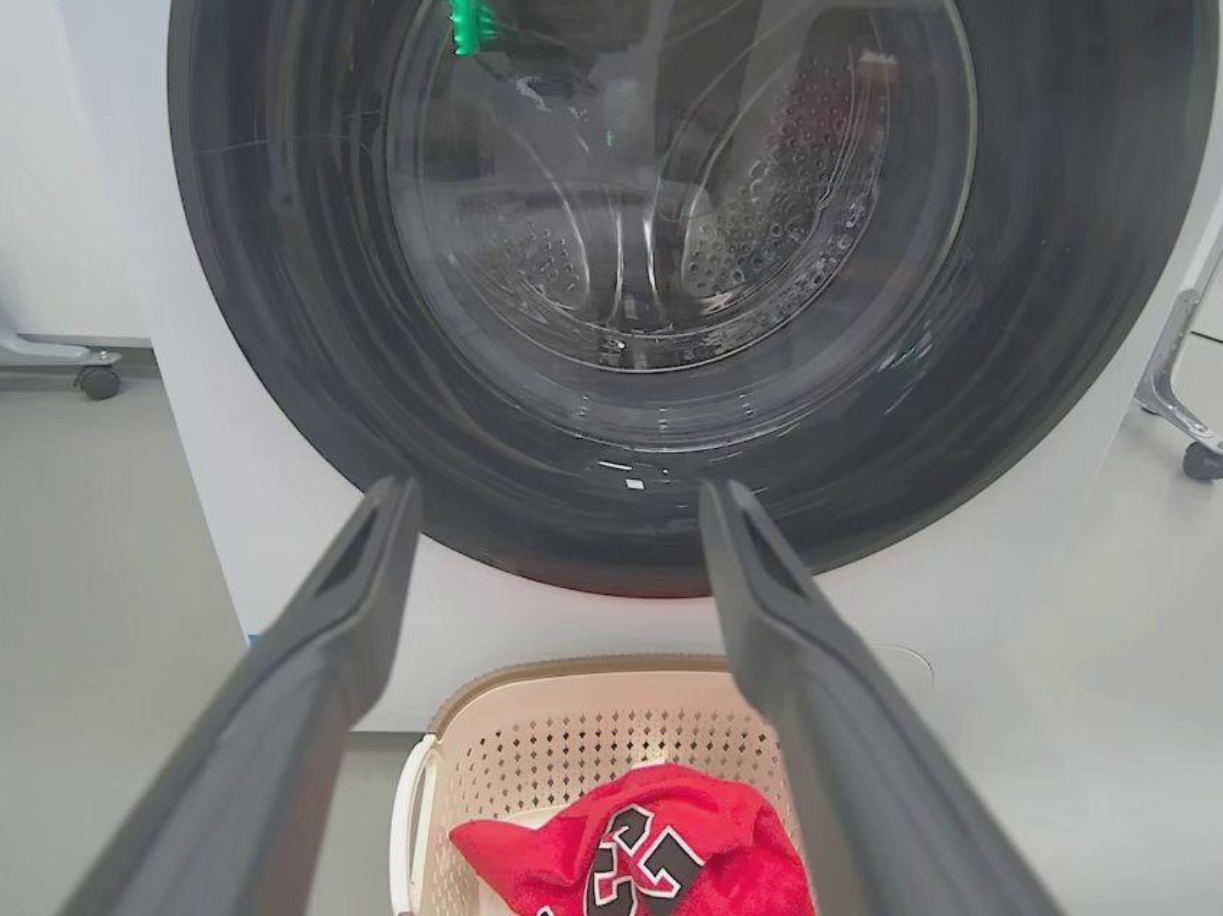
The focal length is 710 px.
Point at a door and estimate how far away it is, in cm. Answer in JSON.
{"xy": [269, 239], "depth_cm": 34.7}
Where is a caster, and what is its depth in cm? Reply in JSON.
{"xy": [1202, 461], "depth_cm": 99.3}
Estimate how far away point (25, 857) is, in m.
0.499
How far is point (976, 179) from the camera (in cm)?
35.1
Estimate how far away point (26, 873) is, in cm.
48.9
